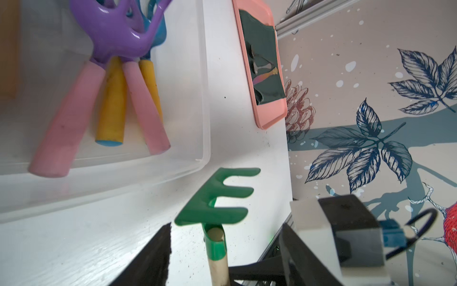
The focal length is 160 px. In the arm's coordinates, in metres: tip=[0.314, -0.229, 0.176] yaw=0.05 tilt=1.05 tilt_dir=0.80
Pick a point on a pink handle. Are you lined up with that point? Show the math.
Pink handle: pixel (57, 149)
Going straight down, the gripper lands at: (187, 219)
Error right in the image: about -0.063 m
Error up in the image: about 0.049 m
Image right, in the arm's axes = (cos(yaw), sin(yaw)) = (cos(0.05), sin(0.05)) = (0.999, 0.050)
Image up, in the arm's axes = (-sin(yaw), cos(yaw)) = (-0.050, 0.999)
Move = error right * image right + error up * image up = -0.063 * (0.999, 0.050) + 0.049 * (-0.050, 0.999) = (-0.065, 0.046) m
Target = tip + move = (0.314, -0.229) + (-0.065, 0.046) = (0.249, -0.183) m
Length of the move = sqrt((-0.065)^2 + 0.046^2) = 0.080 m
Lined up (within 0.02 m)? 0.080 >= 0.02, so no
